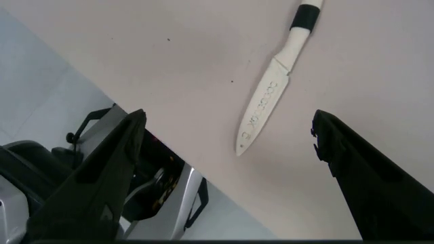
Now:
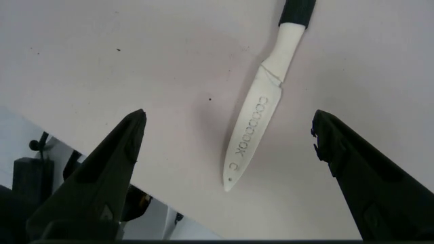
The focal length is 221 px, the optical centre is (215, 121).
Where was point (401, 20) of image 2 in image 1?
[389, 31]
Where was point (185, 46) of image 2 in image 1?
[217, 39]
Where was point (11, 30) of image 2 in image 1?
[97, 21]
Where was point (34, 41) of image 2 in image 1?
[111, 29]
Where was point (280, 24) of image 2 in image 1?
[291, 28]
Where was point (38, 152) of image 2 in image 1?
[72, 145]
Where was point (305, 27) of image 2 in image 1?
[310, 31]
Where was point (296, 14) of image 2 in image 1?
[304, 21]
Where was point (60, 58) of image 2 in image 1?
[126, 42]
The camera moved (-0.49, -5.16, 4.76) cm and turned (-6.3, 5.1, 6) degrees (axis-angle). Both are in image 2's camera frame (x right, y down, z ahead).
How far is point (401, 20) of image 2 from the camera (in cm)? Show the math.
In image 1: (389, 31)
Lens distortion: small
Corrected for the turn = (389, 31) rotated by (6.3, -5.1, -6) degrees = (356, -9)
Shift in x = 356 - 401 = -45 px
Pixels from centre = 356 - 215 = 141 px
Depth = (focal length * move right - pixels from centre * move ahead) / shift = (221 * (-0.49) - 141 * 4.76) / (-45) = (-108.29 - 671.16) / (-45) = -779.45 / (-45) = 17.3 cm
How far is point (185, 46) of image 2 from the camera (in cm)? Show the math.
In image 1: (217, 39)
Lens distortion: small
Corrected for the turn = (217, 39) rotated by (6.3, -5.1, -6) degrees = (187, 11)
Shift in y = 11 - 46 = -35 px
Pixels from centre = 11 - 121 = -110 px
Depth = (focal length * move down - pixels from centre * move ahead) / shift = (221 * (-5.16) - (-110) * 4.76) / (-35) = (-1140.36 - (-523.6)) / (-35) = -616.76 / (-35) = 17.6 cm
